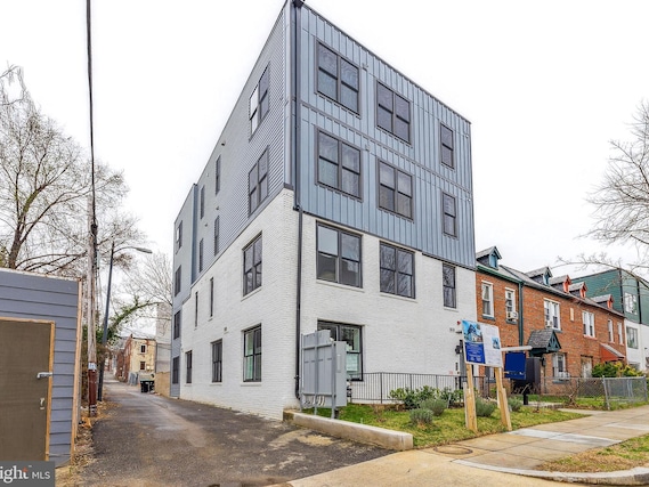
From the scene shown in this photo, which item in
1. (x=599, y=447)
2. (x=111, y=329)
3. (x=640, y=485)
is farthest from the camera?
(x=111, y=329)

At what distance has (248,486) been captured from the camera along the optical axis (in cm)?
791

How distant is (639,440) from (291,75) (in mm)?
13565

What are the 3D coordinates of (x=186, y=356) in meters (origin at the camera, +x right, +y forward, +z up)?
(-7.62, 29.71, -6.24)

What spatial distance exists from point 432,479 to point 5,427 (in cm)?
649

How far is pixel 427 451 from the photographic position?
1012 cm

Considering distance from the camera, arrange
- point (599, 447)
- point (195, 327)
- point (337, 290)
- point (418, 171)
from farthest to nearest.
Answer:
point (195, 327), point (418, 171), point (337, 290), point (599, 447)

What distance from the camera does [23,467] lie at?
801cm

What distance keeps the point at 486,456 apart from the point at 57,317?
795 centimetres

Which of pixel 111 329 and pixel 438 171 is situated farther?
pixel 111 329

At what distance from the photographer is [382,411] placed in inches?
561

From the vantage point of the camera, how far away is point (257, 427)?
44.4 ft

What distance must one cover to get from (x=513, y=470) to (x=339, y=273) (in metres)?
9.37

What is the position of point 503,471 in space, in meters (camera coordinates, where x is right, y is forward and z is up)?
(2.91, 8.55, -3.70)

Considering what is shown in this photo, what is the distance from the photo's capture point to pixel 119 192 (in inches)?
1113

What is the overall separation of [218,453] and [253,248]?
950 cm

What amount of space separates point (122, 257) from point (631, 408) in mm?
28212

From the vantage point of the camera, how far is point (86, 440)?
11264 millimetres

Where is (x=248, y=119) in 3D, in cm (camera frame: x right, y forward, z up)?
(-303, 2128, 495)

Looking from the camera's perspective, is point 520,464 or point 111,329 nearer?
point 520,464

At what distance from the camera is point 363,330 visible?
17282 mm

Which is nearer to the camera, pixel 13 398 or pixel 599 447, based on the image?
pixel 13 398

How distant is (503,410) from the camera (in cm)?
1288
